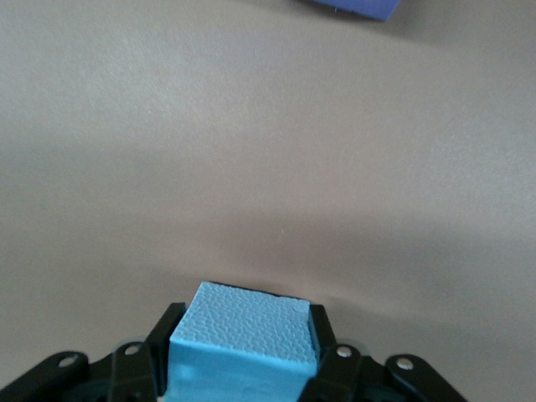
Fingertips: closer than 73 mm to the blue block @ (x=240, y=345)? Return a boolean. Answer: true
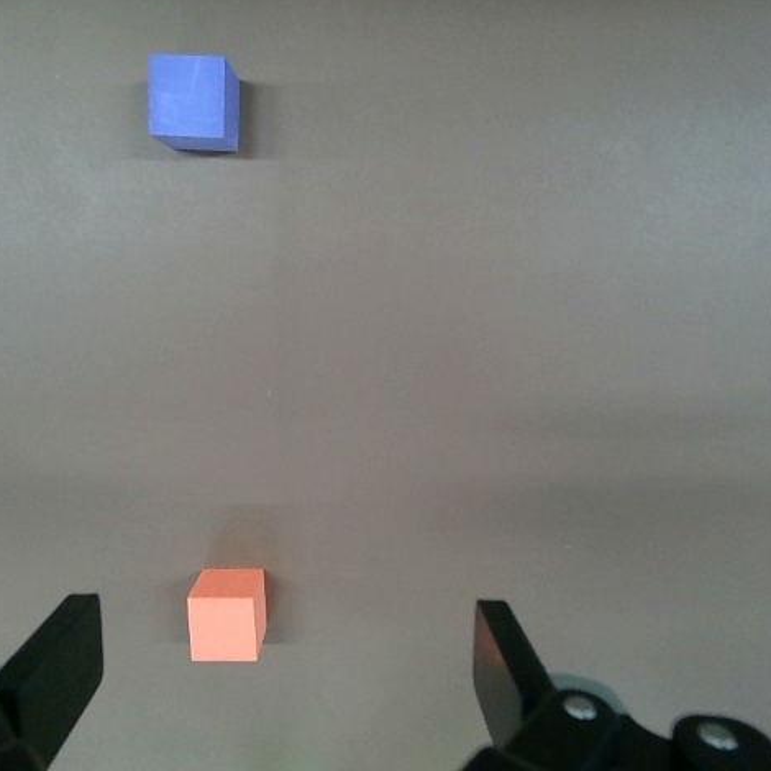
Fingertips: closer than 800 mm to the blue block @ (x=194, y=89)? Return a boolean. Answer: true
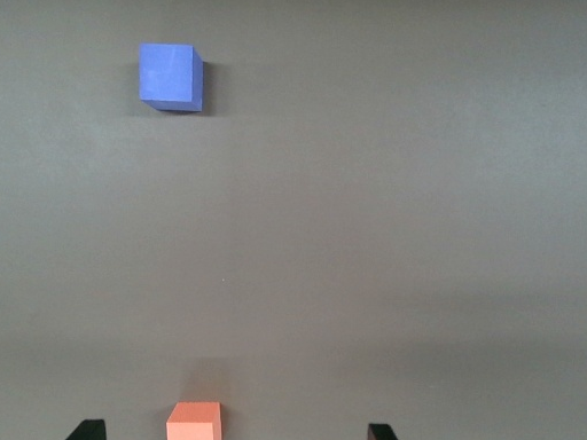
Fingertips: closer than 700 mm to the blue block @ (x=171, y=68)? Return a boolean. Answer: true
